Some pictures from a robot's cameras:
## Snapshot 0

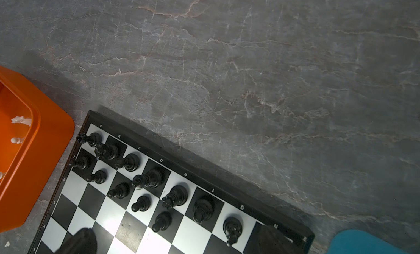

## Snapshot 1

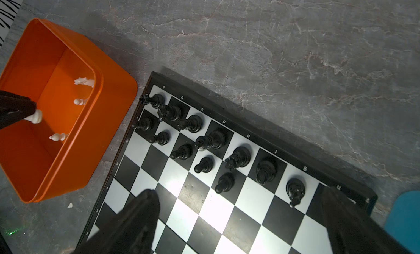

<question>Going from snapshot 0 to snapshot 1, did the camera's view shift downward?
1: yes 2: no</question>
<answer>1: yes</answer>
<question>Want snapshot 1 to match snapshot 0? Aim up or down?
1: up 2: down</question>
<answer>1: up</answer>
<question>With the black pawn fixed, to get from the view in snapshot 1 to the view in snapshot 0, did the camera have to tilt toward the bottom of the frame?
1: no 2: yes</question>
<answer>1: no</answer>
